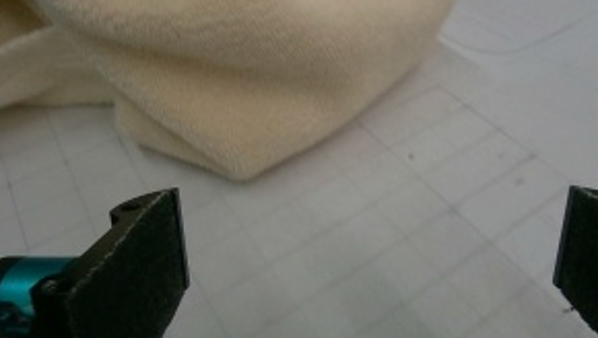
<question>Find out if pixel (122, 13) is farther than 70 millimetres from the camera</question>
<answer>yes</answer>
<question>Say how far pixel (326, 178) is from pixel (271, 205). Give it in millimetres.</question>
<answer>26 millimetres</answer>
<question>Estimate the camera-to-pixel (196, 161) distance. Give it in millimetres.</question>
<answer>193 millimetres</answer>
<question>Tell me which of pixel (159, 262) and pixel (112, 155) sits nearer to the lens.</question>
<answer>pixel (159, 262)</answer>
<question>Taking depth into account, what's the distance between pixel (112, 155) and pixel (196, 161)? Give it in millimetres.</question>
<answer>41 millimetres</answer>
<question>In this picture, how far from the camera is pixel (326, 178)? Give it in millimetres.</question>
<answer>185 millimetres</answer>
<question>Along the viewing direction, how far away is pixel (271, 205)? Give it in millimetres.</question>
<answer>178 millimetres</answer>
